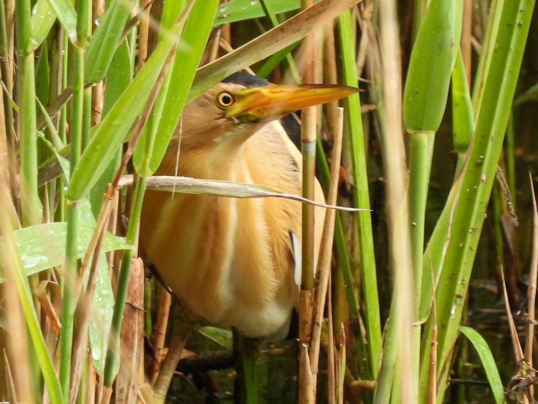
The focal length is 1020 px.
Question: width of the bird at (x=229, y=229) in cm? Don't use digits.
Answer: Nine centimetres

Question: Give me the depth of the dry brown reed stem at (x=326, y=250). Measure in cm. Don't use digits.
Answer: Thirty-nine centimetres

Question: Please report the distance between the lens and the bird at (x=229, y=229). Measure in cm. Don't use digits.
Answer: Fifty centimetres

